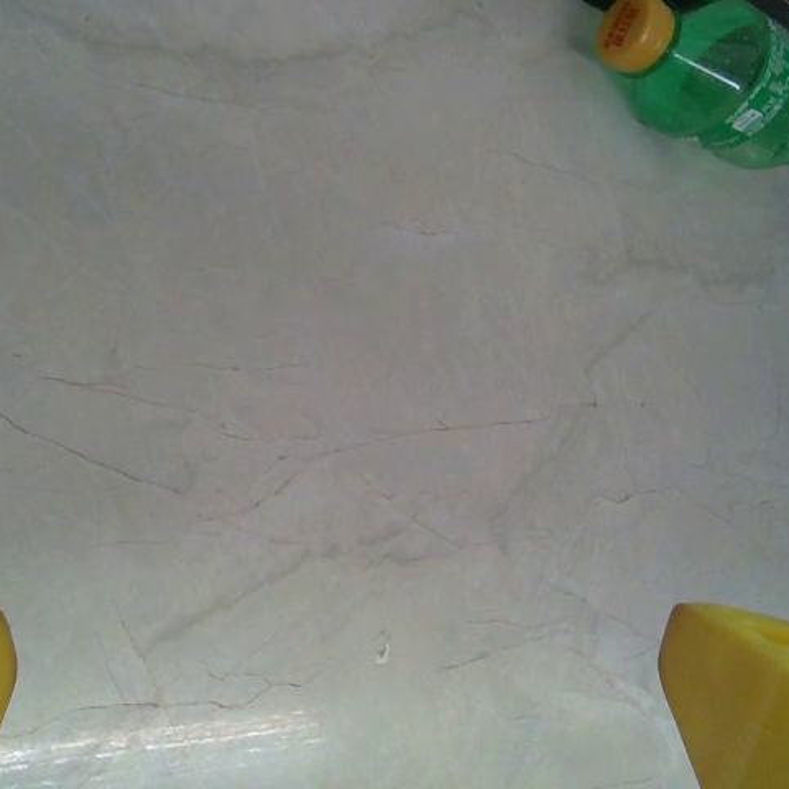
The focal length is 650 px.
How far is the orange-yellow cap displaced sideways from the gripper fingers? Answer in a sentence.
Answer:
In the left-right direction, the orange-yellow cap is displaced from the claw by 5.3 inches to the right.
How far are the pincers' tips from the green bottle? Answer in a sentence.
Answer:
The straight-line distance between the gripper tips and the green bottle is 12.7 inches.
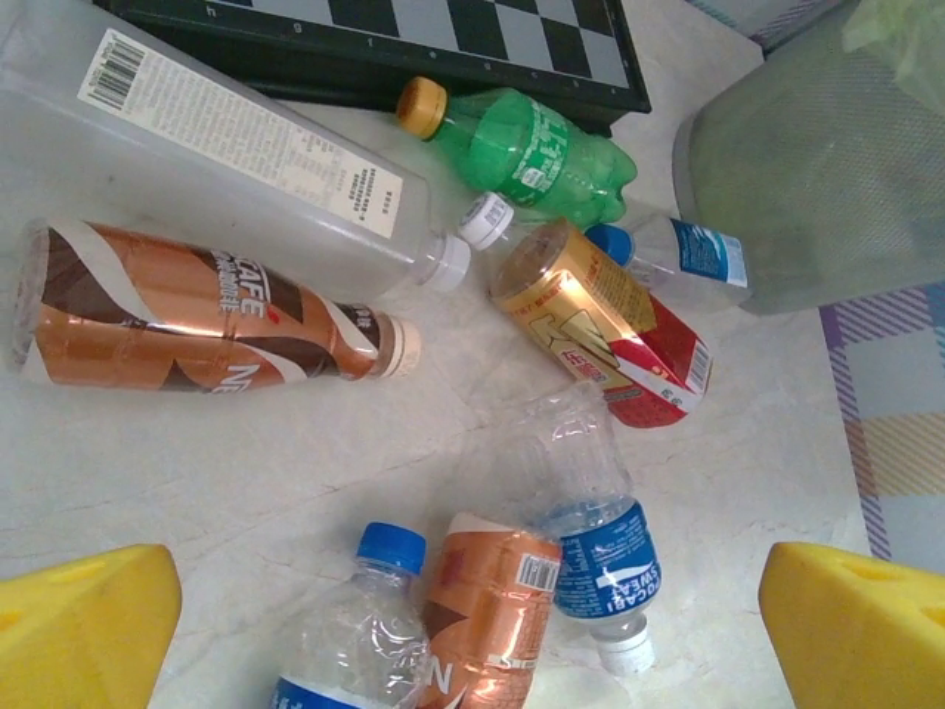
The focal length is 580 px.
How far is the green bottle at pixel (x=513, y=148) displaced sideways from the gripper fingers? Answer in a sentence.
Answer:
In the left-right direction, the green bottle at pixel (x=513, y=148) is displaced from the claw by 1.1 inches to the right.
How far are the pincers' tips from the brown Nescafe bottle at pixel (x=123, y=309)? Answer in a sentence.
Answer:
The straight-line distance between the gripper tips and the brown Nescafe bottle at pixel (x=123, y=309) is 6.2 inches.
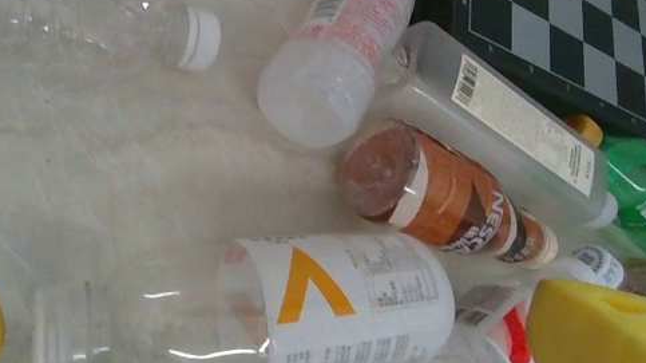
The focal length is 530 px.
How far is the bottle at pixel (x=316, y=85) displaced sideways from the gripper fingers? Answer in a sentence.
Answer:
In the left-right direction, the bottle at pixel (x=316, y=85) is displaced from the claw by 1.0 inches to the right.
